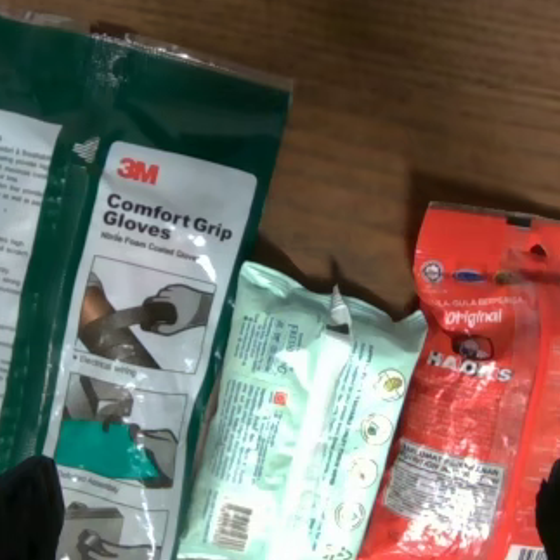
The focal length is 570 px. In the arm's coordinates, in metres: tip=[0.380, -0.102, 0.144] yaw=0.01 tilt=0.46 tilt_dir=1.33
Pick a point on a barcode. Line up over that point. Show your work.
Barcode: at (233, 522)
Where the gripper would land: (254, 371)
Error right in the picture ≈ -0.009 m
Error up in the picture ≈ -0.063 m
Picture right, in the arm's axes = (cos(yaw), sin(yaw)) = (cos(0.01), sin(0.01)) = (1.000, 0.010)
Picture up, in the arm's axes = (-sin(yaw), cos(yaw)) = (-0.010, 1.000)
Move = error right · picture right + error up · picture up = -0.009 · (1.000, 0.010) + (-0.063) · (-0.010, 1.000) = (-0.008, -0.063) m
Target = tip + move = (0.380, -0.102) + (-0.008, -0.063) = (0.372, -0.165) m
Distance to move = √((-0.008)² + (-0.063)²) = 0.064 m
Lined up to begin with (within 0.02 m)? 0.064 ≥ 0.02, so no
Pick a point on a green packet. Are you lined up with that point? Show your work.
Green packet: at (321, 356)
Where the gripper would land: (254, 371)
Error right in the picture ≈ 0.026 m
Error up in the picture ≈ 0.007 m
Picture right, in the arm's axes = (cos(yaw), sin(yaw)) = (cos(0.01), sin(0.01)) = (1.000, 0.010)
Picture up, in the arm's axes = (-sin(yaw), cos(yaw)) = (-0.010, 1.000)
Move = error right · picture right + error up · picture up = 0.026 · (1.000, 0.010) + 0.007 · (-0.010, 1.000) = (0.026, 0.007) m
Target = tip + move = (0.380, -0.102) + (0.026, 0.007) = (0.406, -0.095) m
Distance to move = √(0.026² + 0.007²) = 0.027 m
Lined up (within 0.02 m)? 0.027 ≥ 0.02, so no
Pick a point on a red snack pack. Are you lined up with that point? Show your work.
Red snack pack: at (533, 283)
Where the gripper would land: (254, 371)
Error right in the picture ≈ 0.113 m
Error up in the picture ≈ 0.037 m
Picture right, in the arm's axes = (cos(yaw), sin(yaw)) = (cos(0.01), sin(0.01)) = (1.000, 0.010)
Picture up, in the arm's axes = (-sin(yaw), cos(yaw)) = (-0.010, 1.000)
Move = error right · picture right + error up · picture up = 0.113 · (1.000, 0.010) + 0.037 · (-0.010, 1.000) = (0.113, 0.038) m
Target = tip + move = (0.380, -0.102) + (0.113, 0.038) = (0.493, -0.064) m
Distance to move = √(0.113² + 0.038²) = 0.119 m
Lined up (within 0.02 m)? 0.119 ≥ 0.02, so no
